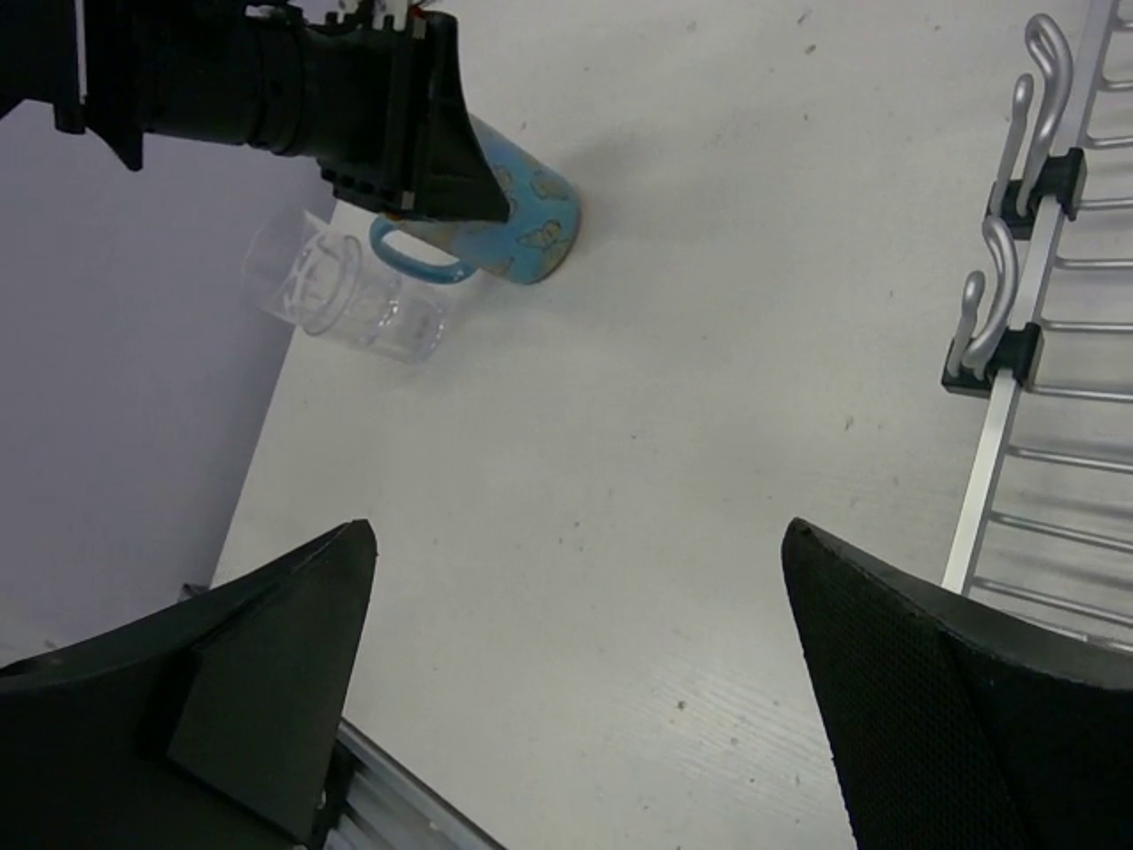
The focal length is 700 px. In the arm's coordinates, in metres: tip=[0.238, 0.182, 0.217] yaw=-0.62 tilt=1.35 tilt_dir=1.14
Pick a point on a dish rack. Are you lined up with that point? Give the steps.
Dish rack: at (1040, 548)
Spot straight below the gripper: (899, 622)
Offset right in the picture ≈ 0.057 m
Offset up in the picture ≈ 0.022 m
Picture right, in the arm's axes = (cos(yaw), sin(yaw)) = (cos(-0.62), sin(-0.62)) = (0.814, -0.581)
Picture up, in the arm's axes = (-sin(yaw), cos(yaw)) = (0.581, 0.814)
Move = offset right × picture right + offset up × picture up = 0.057 × (0.814, -0.581) + 0.022 × (0.581, 0.814) = (0.059, -0.015) m
Target = tip + move = (0.238, 0.182) + (0.059, -0.015) = (0.297, 0.167) m
Distance to move = √(0.059² + (-0.015)²) = 0.061 m
Lined up (within 0.02 m)? 0.061 ≥ 0.02, so no
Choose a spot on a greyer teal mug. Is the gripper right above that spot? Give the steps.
Greyer teal mug: at (521, 248)
Spot straight below the gripper: (899, 622)
Offset right in the picture ≈ -0.186 m
Offset up in the picture ≈ 0.259 m
Picture right, in the arm's axes = (cos(yaw), sin(yaw)) = (cos(-0.62), sin(-0.62)) = (0.814, -0.581)
Picture up, in the arm's axes = (-sin(yaw), cos(yaw)) = (0.581, 0.814)
Move = offset right × picture right + offset up × picture up = -0.186 × (0.814, -0.581) + 0.259 × (0.581, 0.814) = (-0.001, 0.319) m
Target = tip + move = (0.238, 0.182) + (-0.001, 0.319) = (0.237, 0.501) m
Distance to move = √((-0.001)² + 0.319²) = 0.319 m
Lined up (within 0.02 m)? 0.319 ≥ 0.02, so no
